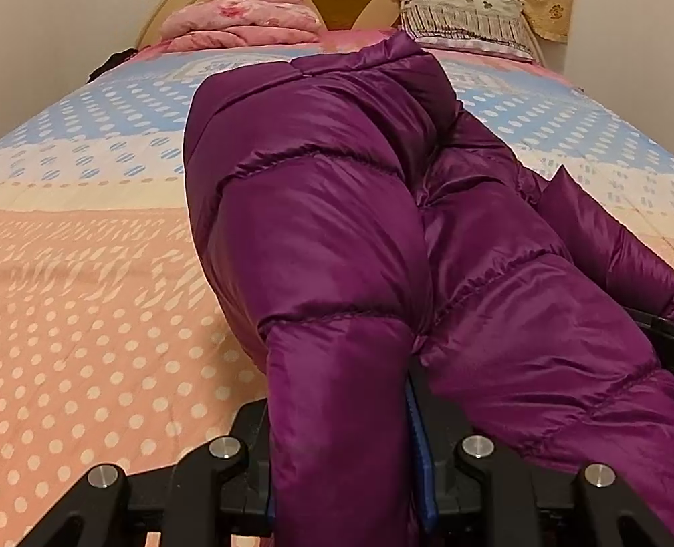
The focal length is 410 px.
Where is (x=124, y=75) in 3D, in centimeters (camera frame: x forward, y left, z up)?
(95.7, 60.7, 55.6)

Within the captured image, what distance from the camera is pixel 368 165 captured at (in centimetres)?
13.2

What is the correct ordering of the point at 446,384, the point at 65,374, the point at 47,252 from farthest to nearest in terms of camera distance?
the point at 47,252, the point at 65,374, the point at 446,384

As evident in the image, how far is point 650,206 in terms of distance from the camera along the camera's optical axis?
18.75 inches

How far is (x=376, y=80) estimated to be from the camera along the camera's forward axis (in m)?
0.16

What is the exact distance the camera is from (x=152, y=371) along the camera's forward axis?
0.790ft

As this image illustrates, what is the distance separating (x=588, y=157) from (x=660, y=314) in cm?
57.8

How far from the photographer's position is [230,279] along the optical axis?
0.375 feet

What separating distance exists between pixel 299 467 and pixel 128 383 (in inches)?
8.05

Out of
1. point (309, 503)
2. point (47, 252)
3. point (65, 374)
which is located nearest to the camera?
point (309, 503)

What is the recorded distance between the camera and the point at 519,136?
2.078 ft

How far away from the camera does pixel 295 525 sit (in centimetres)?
6.9

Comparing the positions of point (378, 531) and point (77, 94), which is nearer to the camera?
point (378, 531)

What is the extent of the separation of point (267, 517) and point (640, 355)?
12.3 cm

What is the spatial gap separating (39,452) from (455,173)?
0.919ft

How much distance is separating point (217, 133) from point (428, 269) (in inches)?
3.51

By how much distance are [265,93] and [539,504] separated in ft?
0.51

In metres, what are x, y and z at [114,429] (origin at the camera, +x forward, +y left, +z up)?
(0.205, 0.131, -0.093)

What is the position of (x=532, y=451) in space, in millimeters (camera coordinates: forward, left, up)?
(97, -53, -50)

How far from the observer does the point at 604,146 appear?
0.65 metres

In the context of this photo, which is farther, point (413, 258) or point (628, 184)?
point (628, 184)

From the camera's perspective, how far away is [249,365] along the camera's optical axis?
10.02 inches

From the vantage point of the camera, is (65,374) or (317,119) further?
(65,374)
